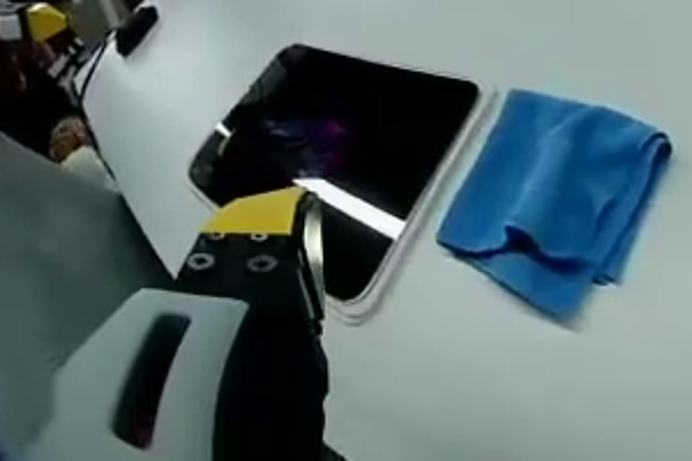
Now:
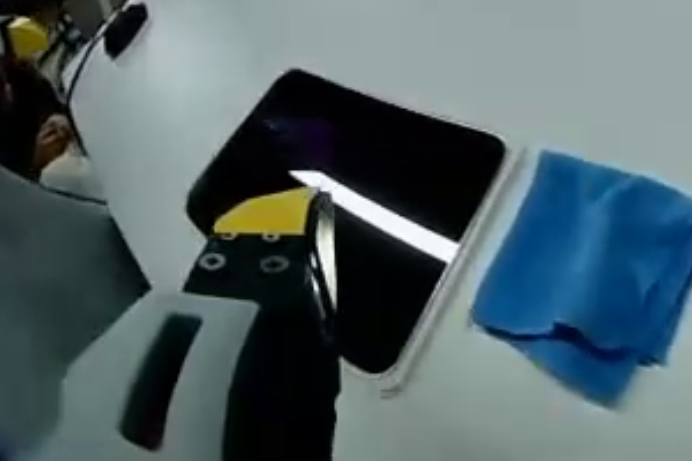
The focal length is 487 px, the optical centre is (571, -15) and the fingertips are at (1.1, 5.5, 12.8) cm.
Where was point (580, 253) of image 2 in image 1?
[538, 174]
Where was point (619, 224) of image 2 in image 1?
[576, 148]
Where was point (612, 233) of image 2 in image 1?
[570, 156]
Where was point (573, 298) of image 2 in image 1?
[530, 214]
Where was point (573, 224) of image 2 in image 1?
[533, 150]
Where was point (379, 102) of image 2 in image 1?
[368, 63]
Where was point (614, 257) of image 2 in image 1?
[571, 177]
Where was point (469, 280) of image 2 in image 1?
[439, 206]
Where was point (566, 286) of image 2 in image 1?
[524, 204]
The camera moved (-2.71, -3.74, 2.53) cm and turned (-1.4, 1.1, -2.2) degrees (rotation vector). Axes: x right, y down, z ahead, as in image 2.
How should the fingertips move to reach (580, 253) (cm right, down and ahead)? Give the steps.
Match in image 1: (538, 174)
Lens distortion: too large to triangulate
Depth ≈ 19.7 cm
Right of the camera ≈ 0.4 cm
Down from the camera ≈ 12.2 cm
From the fingertips = (right, down, depth) - fingertips = (0.4, 12.2, 19.7) - (1.1, 5.5, 12.8) = (-0.7, 6.7, 6.9) cm
Between the fingers? no
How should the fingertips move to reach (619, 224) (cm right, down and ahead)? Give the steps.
Match in image 1: (576, 148)
Lens distortion: too large to triangulate
Depth ≈ 20.7 cm
Right of the camera ≈ 2.3 cm
Down from the camera ≈ 11.2 cm
From the fingertips = (right, down, depth) - fingertips = (2.3, 11.2, 20.7) - (1.1, 5.5, 12.8) = (1.2, 5.7, 7.9) cm
Between the fingers? no
